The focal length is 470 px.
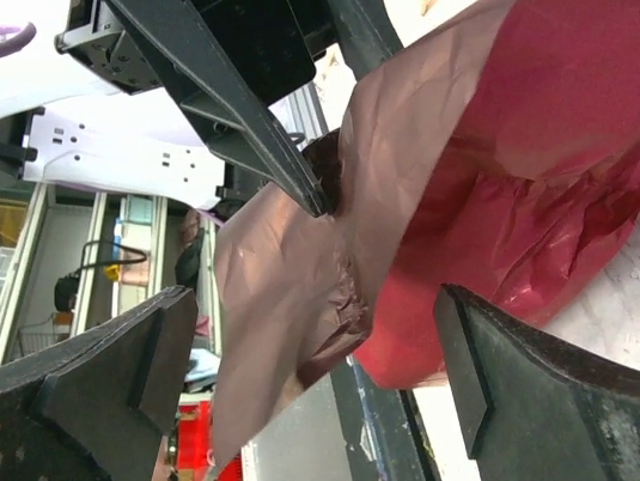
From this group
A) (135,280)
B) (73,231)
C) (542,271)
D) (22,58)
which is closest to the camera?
(542,271)

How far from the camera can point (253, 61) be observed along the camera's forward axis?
197mm

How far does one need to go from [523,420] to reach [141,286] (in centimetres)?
261.0

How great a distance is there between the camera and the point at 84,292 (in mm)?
2329

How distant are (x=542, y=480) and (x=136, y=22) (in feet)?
0.53

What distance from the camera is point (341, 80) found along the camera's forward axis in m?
0.61

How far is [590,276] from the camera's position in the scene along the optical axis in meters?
0.23

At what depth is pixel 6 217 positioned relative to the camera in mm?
2510

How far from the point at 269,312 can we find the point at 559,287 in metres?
0.15

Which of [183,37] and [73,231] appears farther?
[73,231]

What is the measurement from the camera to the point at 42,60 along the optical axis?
11.77 inches

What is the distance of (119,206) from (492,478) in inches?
116.64

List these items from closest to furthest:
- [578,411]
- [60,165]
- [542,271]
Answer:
[578,411], [542,271], [60,165]

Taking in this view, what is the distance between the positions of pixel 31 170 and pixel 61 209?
8.583ft

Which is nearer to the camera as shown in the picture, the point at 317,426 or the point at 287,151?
the point at 287,151

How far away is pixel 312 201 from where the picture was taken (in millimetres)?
147

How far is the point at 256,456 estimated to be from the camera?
0.82 m

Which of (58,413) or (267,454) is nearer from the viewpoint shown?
(58,413)

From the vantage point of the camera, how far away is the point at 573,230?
0.694ft

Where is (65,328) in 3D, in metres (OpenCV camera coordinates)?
(-1.235, 0.425, 2.300)

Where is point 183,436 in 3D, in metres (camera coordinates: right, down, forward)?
(-0.328, 0.471, 1.140)

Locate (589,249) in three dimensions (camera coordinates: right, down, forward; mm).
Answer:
(126, 4, 214)
